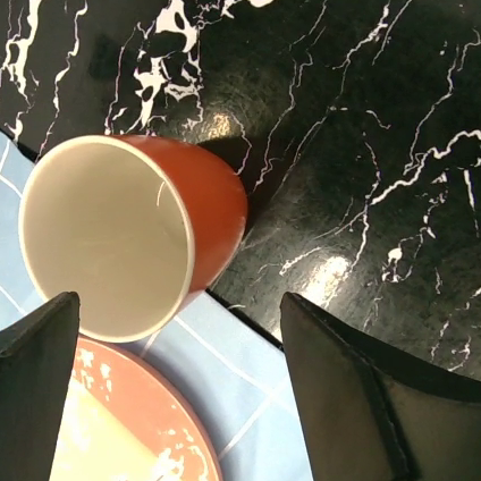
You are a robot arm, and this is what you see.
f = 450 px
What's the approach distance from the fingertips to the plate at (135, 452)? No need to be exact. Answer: About 10 mm along the axis.
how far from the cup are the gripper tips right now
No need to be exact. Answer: Around 115 mm, I'd say.
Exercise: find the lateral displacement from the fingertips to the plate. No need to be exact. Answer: Roughly 33 mm left.
